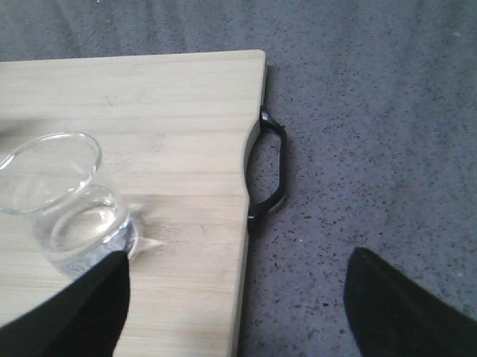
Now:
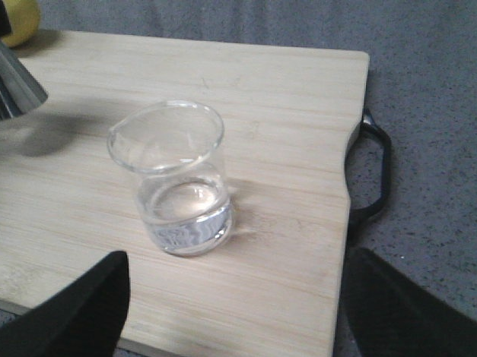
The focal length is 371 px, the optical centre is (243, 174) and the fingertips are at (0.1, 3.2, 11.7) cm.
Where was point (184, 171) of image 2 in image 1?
[73, 199]
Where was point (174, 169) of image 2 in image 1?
[60, 200]
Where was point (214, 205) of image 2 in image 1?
[113, 225]
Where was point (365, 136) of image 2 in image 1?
[267, 131]
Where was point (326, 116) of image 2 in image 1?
[227, 119]
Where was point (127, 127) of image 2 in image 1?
[5, 170]
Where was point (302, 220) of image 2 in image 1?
[205, 224]
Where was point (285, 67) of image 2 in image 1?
[187, 75]
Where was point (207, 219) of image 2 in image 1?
[109, 240]
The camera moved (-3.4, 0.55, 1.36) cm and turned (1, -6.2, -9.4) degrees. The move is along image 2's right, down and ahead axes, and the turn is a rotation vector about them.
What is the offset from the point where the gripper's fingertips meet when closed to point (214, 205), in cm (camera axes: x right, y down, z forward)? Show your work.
Same point in image 1: (113, 225)
Lens distortion: small
Corrected for the turn = (113, 225) rotated by (-1, 6.2, 9.4) degrees = (149, 212)
Parallax in x = 149 - 214 = -65 px
Pixels from centre = 149 - 243 = -94 px
Depth = (focal length · move right - pixels from centre · move ahead) / parallax = (371 · (-3.4) - (-94) · 1.36) / (-65) = (-1261.4 - (-127.84)) / (-65) = -1133.56 / (-65) = 17.4 cm
Right of the camera = (x - centre x) · depth / focal length = (214 - 243) · 17.4 / 371 = -1.4 cm
Down from the camera = (y - centre y) · depth / focal length = (205 - 174) · 17.4 / 371 = 1.5 cm
From the fingertips = (right, down, depth) - fingertips = (-1.4, 1.5, 17.4) - (0.1, 3.2, 11.7) = (-1.5, -1.7, 5.7) cm
Between the fingers? no
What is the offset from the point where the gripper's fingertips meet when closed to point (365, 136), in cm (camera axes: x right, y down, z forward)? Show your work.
Same point in image 1: (267, 131)
Lens distortion: small
Corrected for the turn = (267, 131) rotated by (-1, 6.2, 9.4) degrees = (314, 145)
Parallax in x = 314 - 365 = -51 px
Pixels from centre = 314 - 243 = 71 px
Depth = (focal length · move right - pixels from centre · move ahead) / parallax = (371 · (-3.4) - 71 · 1.36) / (-51) = (-1261.4 - 96.56) / (-51) = -1357.96 / (-51) = 26.6 cm
Right of the camera = (x - centre x) · depth / focal length = (365 - 243) · 26.6 / 371 = 8.7 cm
Down from the camera = (y - centre y) · depth / focal length = (136 - 174) · 26.6 / 371 = -2.7 cm
From the fingertips = (right, down, depth) - fingertips = (8.7, -2.7, 26.6) - (0.1, 3.2, 11.7) = (8.6, -5.9, 14.9) cm
Between the fingers? no
